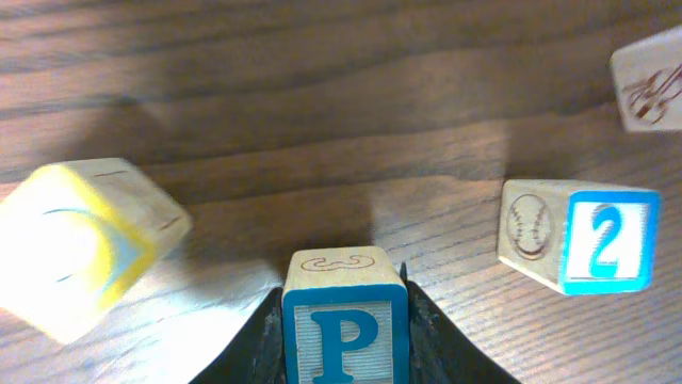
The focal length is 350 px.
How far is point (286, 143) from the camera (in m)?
0.11
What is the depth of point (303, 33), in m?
0.10
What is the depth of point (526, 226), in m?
0.11
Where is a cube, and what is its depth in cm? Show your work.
Pixel: (344, 299)
Opposite edges: (283, 315), (407, 315)
Apparent size = 407 - 283 = 124 px
Physical size: about 2.9 cm
Depth = focal length * physical size / apparent size = 350 * 2.9 / 124 = 8.2 cm
